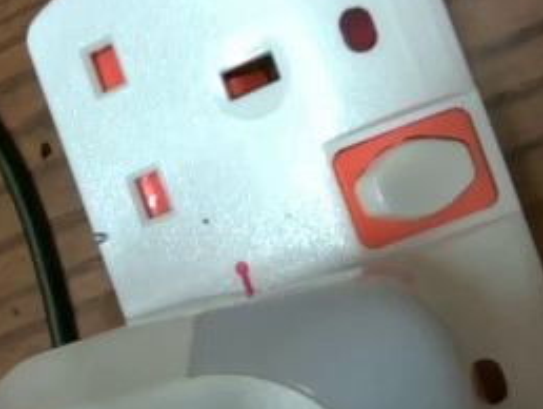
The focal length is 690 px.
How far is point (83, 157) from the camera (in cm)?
11.6
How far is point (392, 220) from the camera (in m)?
0.10
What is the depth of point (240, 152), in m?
0.11
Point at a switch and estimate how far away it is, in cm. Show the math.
Location: (419, 173)
Edge pixels: (361, 206), (468, 152)
Span in pixels = sqrt((468 - 361)^2 + (206 - 152)^2) = 120 px
Real span ≈ 1.8 cm
Distance from the camera = focal length * real span / span in pixels = 690 * 1.8 / 120 = 10.3 cm
